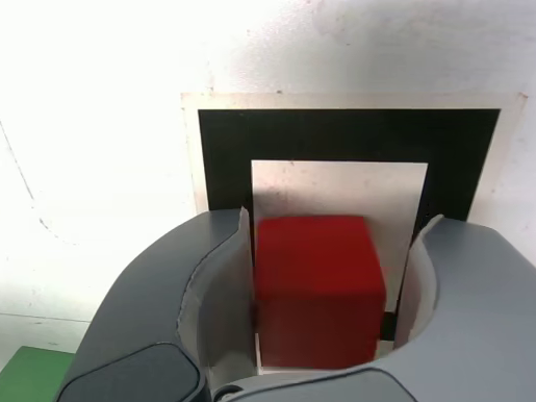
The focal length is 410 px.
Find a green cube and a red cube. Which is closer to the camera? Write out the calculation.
Green cube: pixel (16, 401), depth ≈ 20.8 cm
Red cube: pixel (320, 280), depth ≈ 12.4 cm
Depths: 12.4 < 20.8
Answer: red cube
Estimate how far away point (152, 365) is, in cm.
7.2
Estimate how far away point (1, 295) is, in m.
0.21
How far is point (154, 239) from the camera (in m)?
0.18
